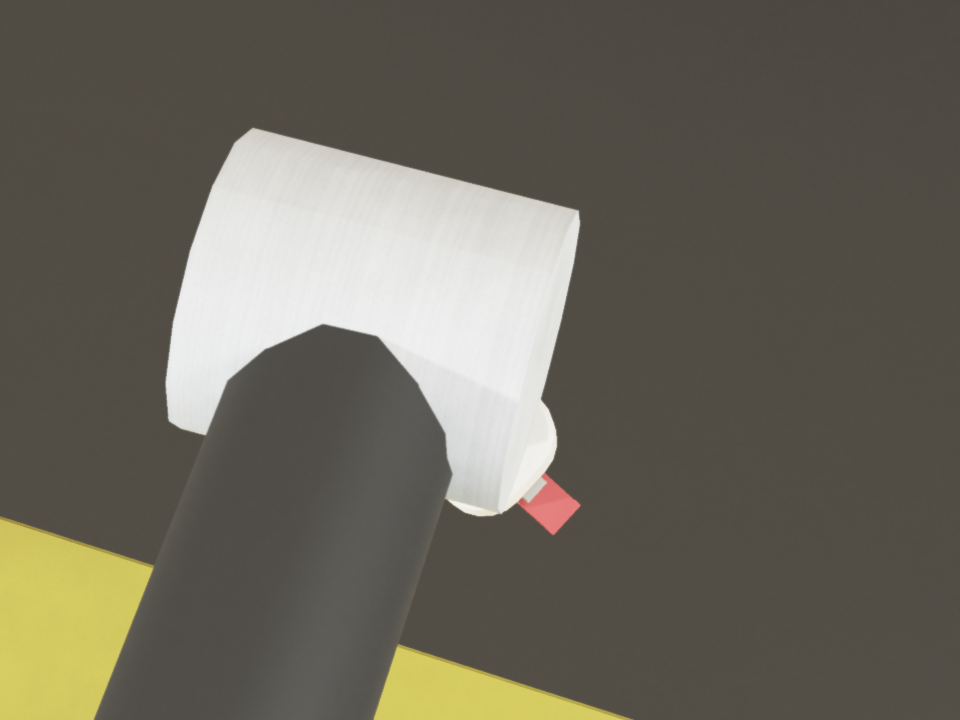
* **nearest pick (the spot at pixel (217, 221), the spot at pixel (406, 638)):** The spot at pixel (217, 221)
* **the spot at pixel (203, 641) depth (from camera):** 71 centimetres
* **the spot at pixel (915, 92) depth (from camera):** 241 centimetres
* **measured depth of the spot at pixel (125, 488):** 227 centimetres
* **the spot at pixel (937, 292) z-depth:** 234 centimetres
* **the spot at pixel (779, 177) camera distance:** 238 centimetres
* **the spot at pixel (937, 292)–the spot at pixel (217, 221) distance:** 163 centimetres
